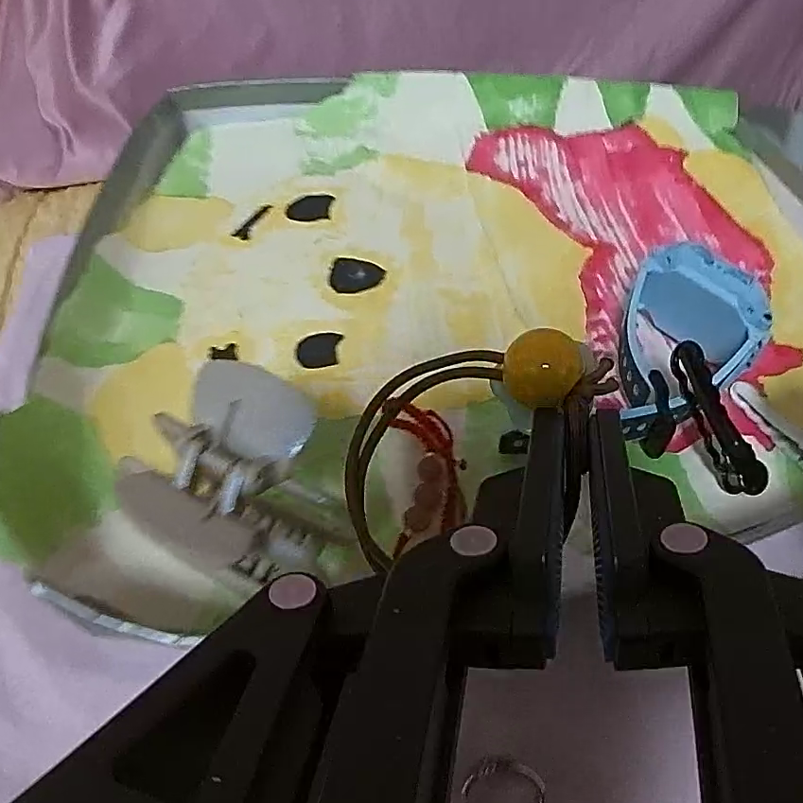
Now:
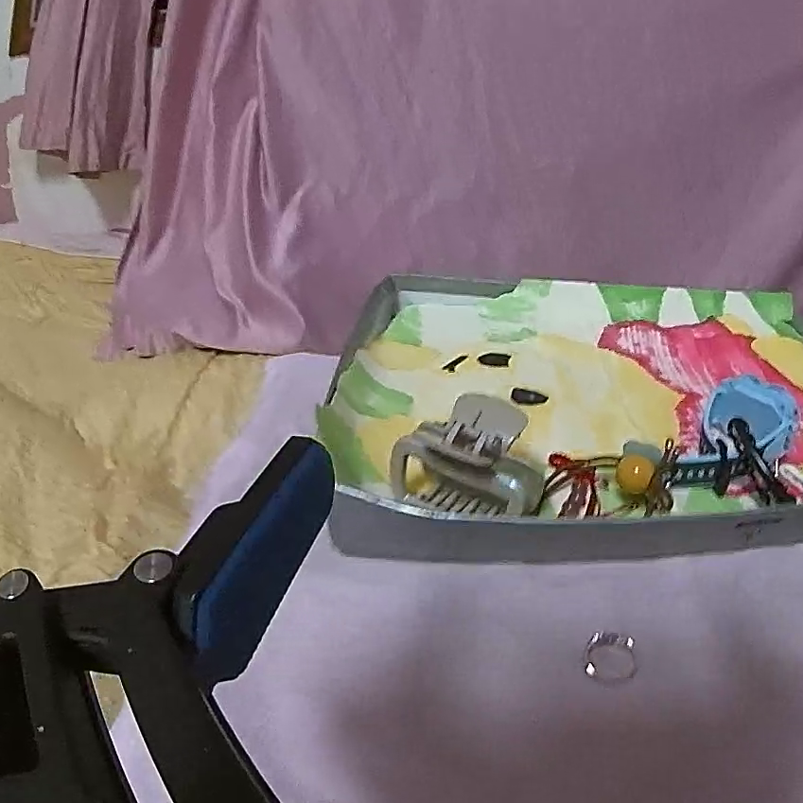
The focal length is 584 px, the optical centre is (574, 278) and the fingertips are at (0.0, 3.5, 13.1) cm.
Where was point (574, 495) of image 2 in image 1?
[421, 483]
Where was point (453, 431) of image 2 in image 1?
[189, 459]
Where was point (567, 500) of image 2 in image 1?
[413, 487]
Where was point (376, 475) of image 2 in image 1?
[118, 494]
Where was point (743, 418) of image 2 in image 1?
[694, 337]
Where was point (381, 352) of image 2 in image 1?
[145, 222]
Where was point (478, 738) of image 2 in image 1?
out of view
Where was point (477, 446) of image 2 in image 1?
[228, 496]
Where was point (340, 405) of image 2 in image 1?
[55, 368]
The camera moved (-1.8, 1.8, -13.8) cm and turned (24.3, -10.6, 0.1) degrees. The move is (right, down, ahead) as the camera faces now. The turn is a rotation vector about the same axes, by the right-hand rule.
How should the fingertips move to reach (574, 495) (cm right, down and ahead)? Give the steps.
Same point in image 1: (421, 483)
Lens distortion: large, but it has little effect on this depth
Corrected for the turn = (421, 483) rotated by (-24.3, 10.6, -0.1) degrees = (507, 819)
Shift in y = 819 − 495 = 324 px
Pixels from centre = 819 − 278 = 541 px
Depth = (focal length × move down − pixels from centre × move ahead) / shift = (584 × 1.8 − 541 × (-13.8)) / 324 = (1051.2 − (-7465.8)) / 324 = 8517 / 324 = 26.3 cm
Right of the camera ≈ 0.0 cm
Down from the camera ≈ 10.2 cm
Offset = (right, down, depth) − fingertips = (0.0, 10.2, 26.3) − (0.0, 3.5, 13.1) = (0.0, 6.7, 13.2) cm
Would the fingertips close on that exact spot? no
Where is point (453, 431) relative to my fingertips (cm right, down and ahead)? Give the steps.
Same point in image 1: (189, 459)
Lens distortion: large, but it has little effect on this depth
Corrected for the turn = (189, 459) rotated by (-24.3, 10.6, -0.1) degrees = (257, 752)
Shift in y = 752 − 431 = 321 px
Pixels from centre = 752 − 278 = 474 px
Depth = (focal length × move down − pixels from centre × move ahead) / shift = (584 × 1.8 − 474 × (-13.8)) / 321 = (1051.2 − (-6541.2)) / 321 = 7592.4 / 321 = 23.7 cm
Right of the camera ≈ -5.1 cm
Down from the camera ≈ 6.4 cm
Offset = (right, down, depth) − fingertips = (-5.1, 6.4, 23.7) − (0.0, 3.5, 13.1) = (-5.1, 2.9, 10.6) cm
Would the fingertips close on that exact spot? no
